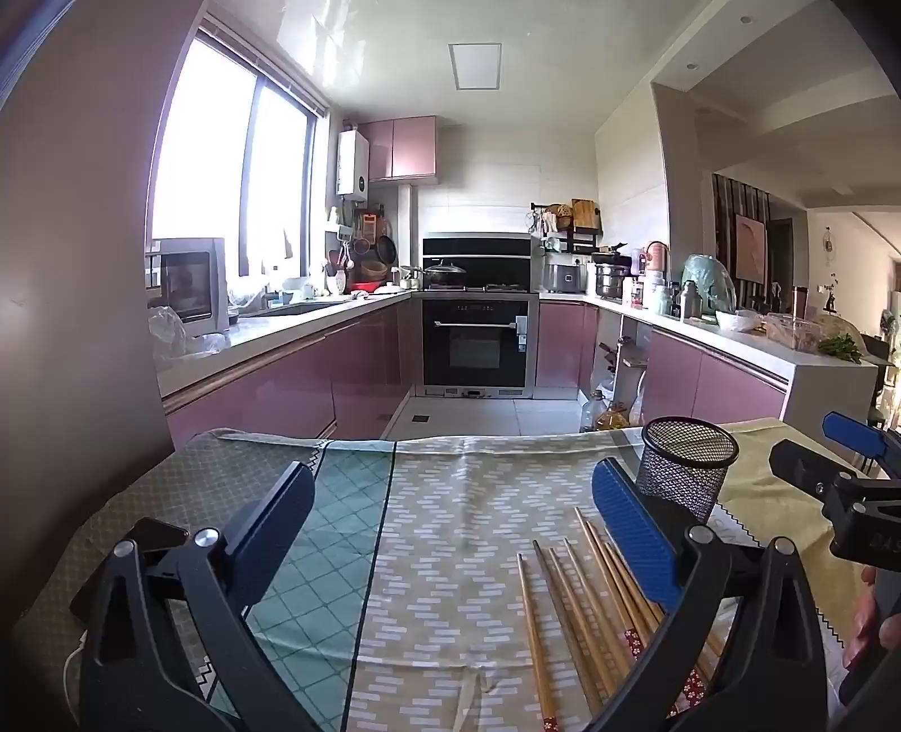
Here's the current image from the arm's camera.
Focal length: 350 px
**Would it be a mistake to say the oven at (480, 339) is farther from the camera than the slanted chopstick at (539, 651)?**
No.

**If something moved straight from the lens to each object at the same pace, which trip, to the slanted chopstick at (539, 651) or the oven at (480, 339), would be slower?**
The oven.

